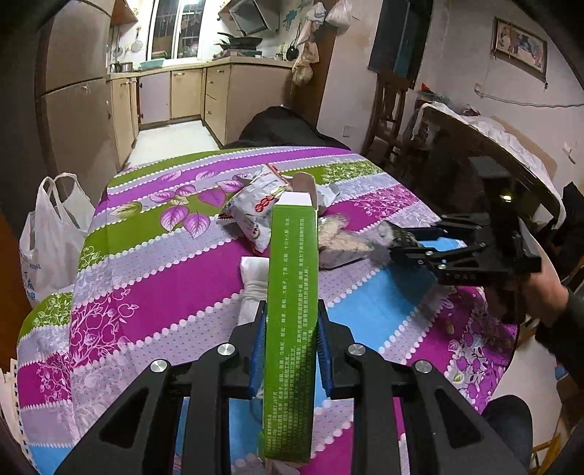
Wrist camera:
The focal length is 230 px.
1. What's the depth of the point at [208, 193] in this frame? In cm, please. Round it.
30 cm.
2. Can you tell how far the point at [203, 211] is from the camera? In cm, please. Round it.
27 cm.
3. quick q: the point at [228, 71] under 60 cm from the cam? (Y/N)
N.
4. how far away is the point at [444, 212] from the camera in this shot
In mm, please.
1161 mm.
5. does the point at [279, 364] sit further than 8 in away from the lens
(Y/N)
N.
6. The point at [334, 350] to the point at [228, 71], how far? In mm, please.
1676 mm.
